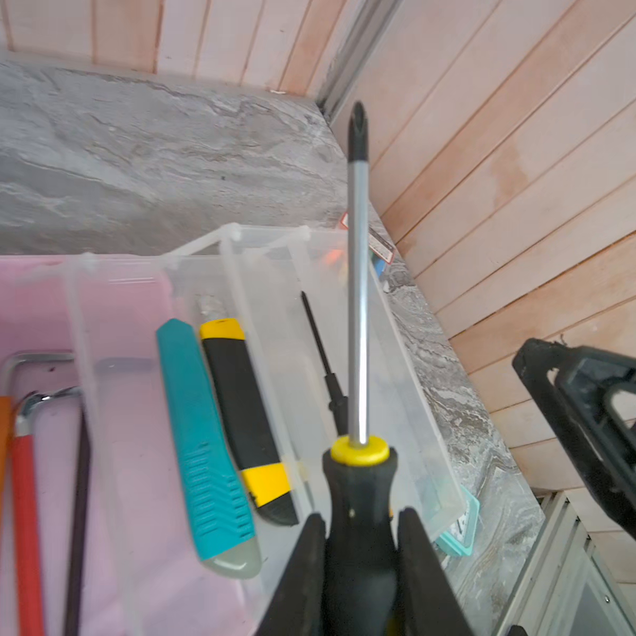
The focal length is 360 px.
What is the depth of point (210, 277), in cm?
27.3
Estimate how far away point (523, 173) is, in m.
0.49
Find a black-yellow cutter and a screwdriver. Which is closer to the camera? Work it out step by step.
Black-yellow cutter: at (241, 409), depth ≈ 24.2 cm
Screwdriver: at (358, 462), depth ≈ 8.4 cm
Compare the depths: 8.4 < 24.2
Closer to the camera: screwdriver
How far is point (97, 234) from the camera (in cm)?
32.0
